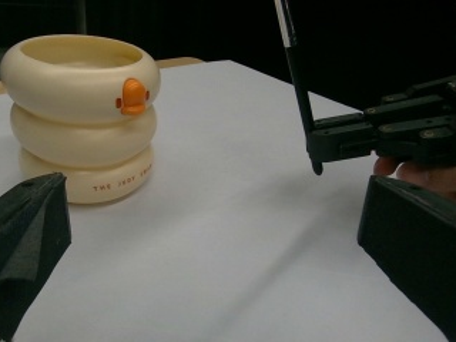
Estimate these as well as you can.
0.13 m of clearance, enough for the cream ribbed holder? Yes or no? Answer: yes
